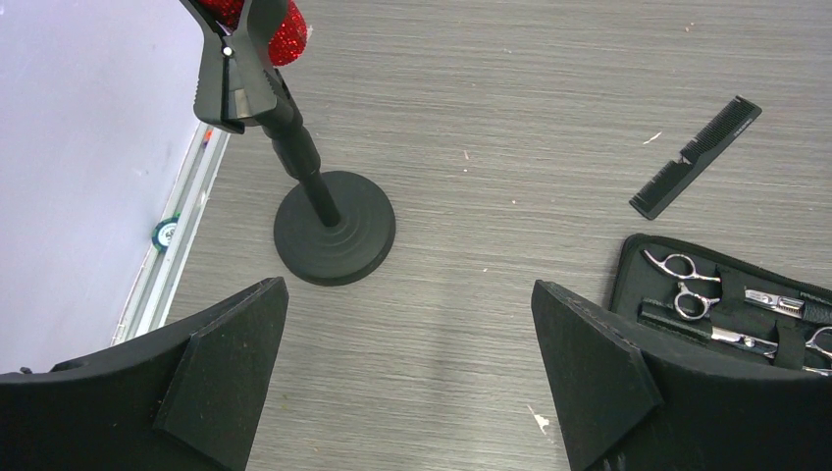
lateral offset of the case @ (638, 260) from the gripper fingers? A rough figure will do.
right: 8 in
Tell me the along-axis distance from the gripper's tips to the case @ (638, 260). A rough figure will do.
5 in
